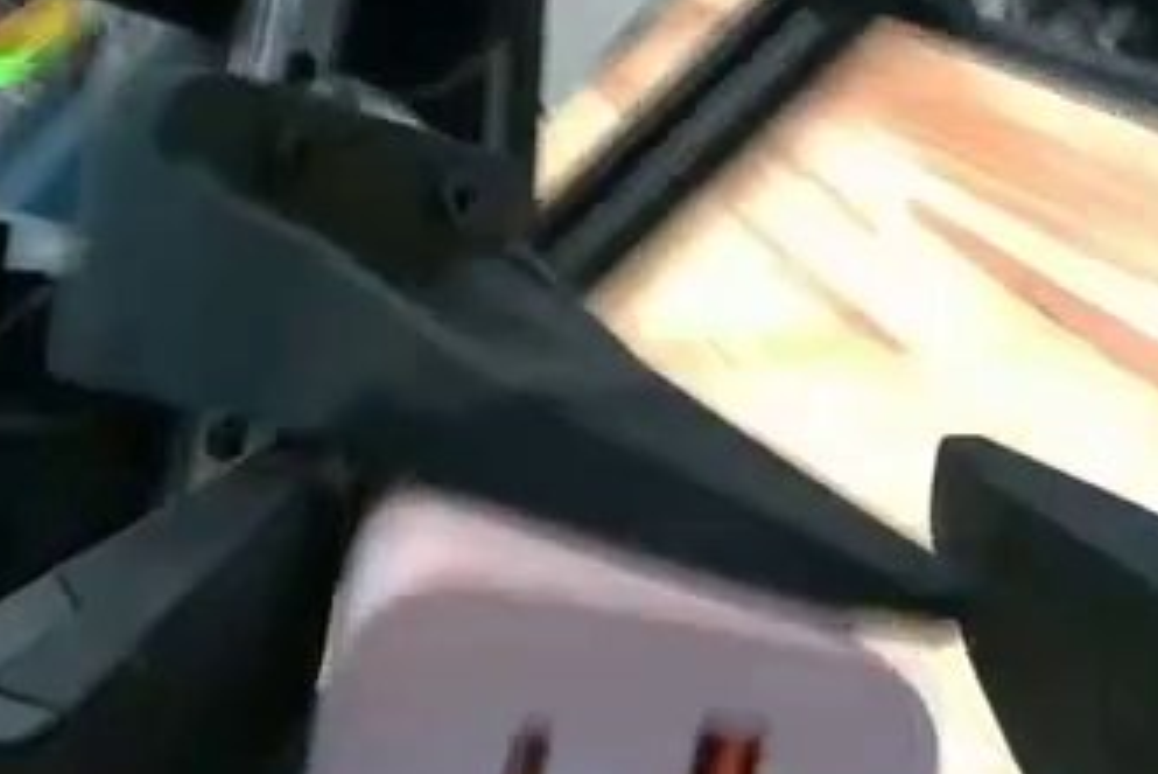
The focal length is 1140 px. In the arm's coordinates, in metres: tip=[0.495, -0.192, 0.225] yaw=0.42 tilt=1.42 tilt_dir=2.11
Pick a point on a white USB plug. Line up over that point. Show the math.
White USB plug: at (610, 730)
Where the gripper would land: (643, 481)
Gap right in the picture ≈ 0.003 m
Gap up in the picture ≈ -0.037 m
Picture right, in the arm's axes = (cos(yaw), sin(yaw)) = (cos(0.42), sin(0.42)) = (0.913, 0.408)
Picture up, in the arm's axes = (-sin(yaw), cos(yaw)) = (-0.408, 0.913)
Move = gap right × picture right + gap up × picture up = 0.003 × (0.913, 0.408) + (-0.037) × (-0.408, 0.913) = (0.018, -0.033) m
New position = tip + move = (0.495, -0.192) + (0.018, -0.033) = (0.513, -0.225) m
Length of the move = √(0.018² + (-0.033)²) = 0.038 m
Already lined up (within 0.02 m)? 0.038 ≥ 0.02, so no
